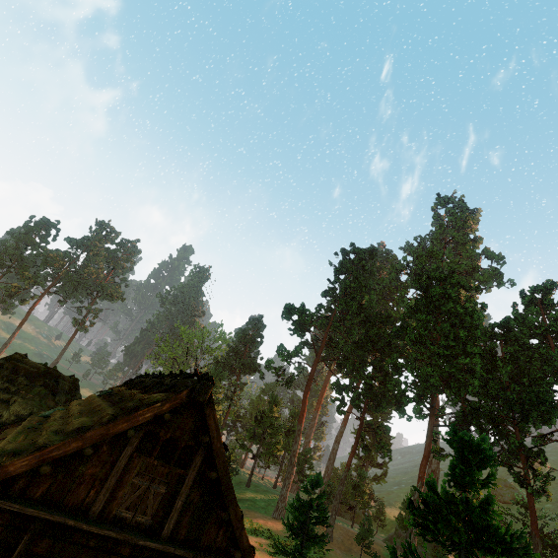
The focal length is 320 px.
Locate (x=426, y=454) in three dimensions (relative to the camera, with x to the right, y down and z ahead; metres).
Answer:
(13.63, 16.21, 28.96)

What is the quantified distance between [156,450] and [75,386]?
1706 cm

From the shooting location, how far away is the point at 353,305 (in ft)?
135

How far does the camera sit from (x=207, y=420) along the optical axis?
1000 centimetres

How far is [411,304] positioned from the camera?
1815 inches

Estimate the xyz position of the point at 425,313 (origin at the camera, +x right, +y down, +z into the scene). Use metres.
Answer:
(15.83, 3.69, 33.55)

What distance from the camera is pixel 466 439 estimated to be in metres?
11.2

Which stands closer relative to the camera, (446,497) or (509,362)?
(446,497)

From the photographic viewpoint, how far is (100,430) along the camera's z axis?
859 cm

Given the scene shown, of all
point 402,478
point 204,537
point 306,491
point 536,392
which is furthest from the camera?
point 402,478

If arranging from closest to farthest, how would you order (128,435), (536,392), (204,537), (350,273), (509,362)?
(128,435) < (204,537) < (536,392) < (509,362) < (350,273)

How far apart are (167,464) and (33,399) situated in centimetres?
1398

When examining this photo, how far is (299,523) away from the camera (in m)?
20.4

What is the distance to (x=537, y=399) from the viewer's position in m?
25.1

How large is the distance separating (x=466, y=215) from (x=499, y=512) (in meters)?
45.7

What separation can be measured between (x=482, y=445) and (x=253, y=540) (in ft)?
75.4

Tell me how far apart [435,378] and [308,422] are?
53895mm

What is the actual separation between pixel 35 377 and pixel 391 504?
6334 centimetres

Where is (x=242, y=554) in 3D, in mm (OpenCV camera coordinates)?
(-1080, 8262, 9667)

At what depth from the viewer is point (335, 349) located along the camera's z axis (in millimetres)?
43835

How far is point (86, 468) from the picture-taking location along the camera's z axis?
8.69m

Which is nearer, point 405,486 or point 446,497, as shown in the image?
point 446,497

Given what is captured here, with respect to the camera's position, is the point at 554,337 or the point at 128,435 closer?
the point at 128,435
